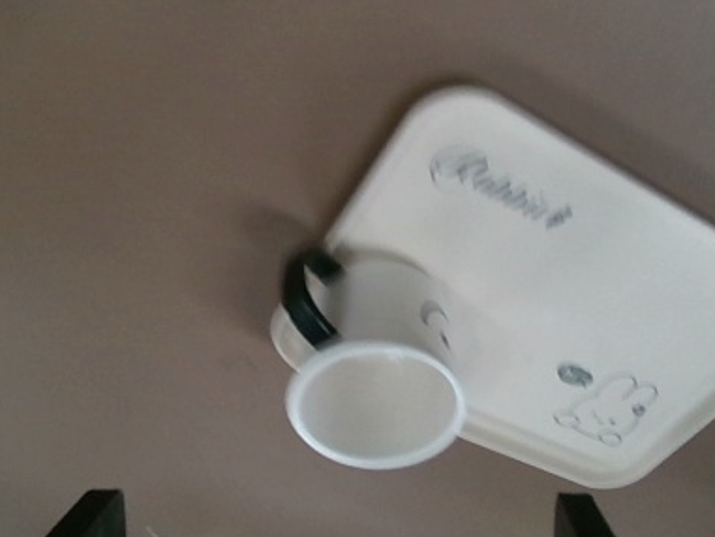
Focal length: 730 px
What's the z-distance of the spot at [387, 30] from the camera (centimetres)? -> 36.2
How far from the camera would you say the tray near [659, 305] is (centimetres)? -> 46.1
How far does the camera sit from the spot at [192, 293] (centimetres)? -> 46.2
the spot at [560, 19] or the spot at [98, 220] nearer to camera -> spot at [560, 19]
If I drew a straight line from the tray near [659, 305] to the spot at [77, 89], how long would it be (centimetres)? -> 36.9
